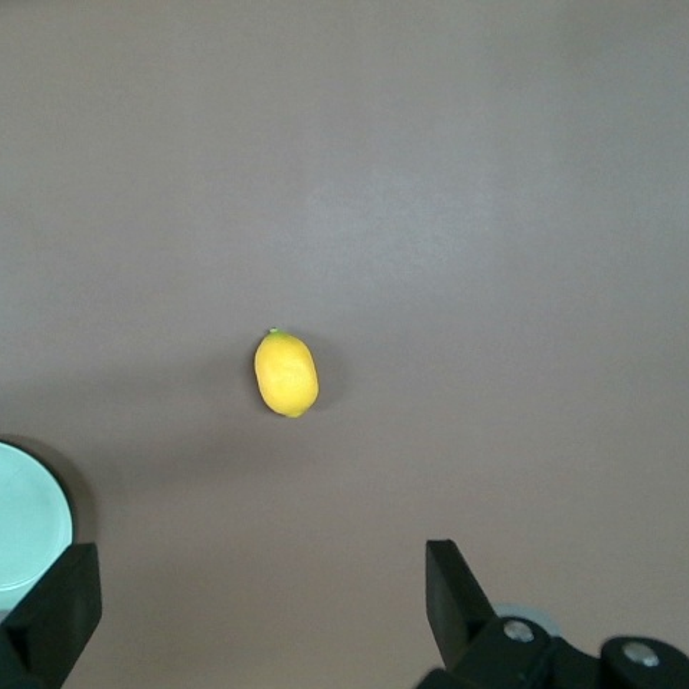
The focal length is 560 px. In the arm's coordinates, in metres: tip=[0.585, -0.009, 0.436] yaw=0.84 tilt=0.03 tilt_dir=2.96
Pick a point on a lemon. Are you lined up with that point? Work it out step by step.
Lemon: pixel (286, 372)
Going straight down, the gripper lands at: (291, 375)
Offset right in the picture ≈ -0.006 m
Offset up in the picture ≈ 0.002 m
Picture right, in the arm's axes = (cos(yaw), sin(yaw)) = (cos(0.84), sin(0.84)) = (0.667, 0.745)
Picture up, in the arm's axes = (-sin(yaw), cos(yaw)) = (-0.745, 0.667)
Move = offset right × picture right + offset up × picture up = -0.006 × (0.667, 0.745) + 0.002 × (-0.745, 0.667) = (-0.005, -0.003) m
New position = tip + move = (0.585, -0.009) + (-0.005, -0.003) = (0.580, -0.012) m
Length of the move = √((-0.005)² + (-0.003)²) = 0.006 m
Lined up (within 0.02 m)? 0.006 < 0.02, so yes
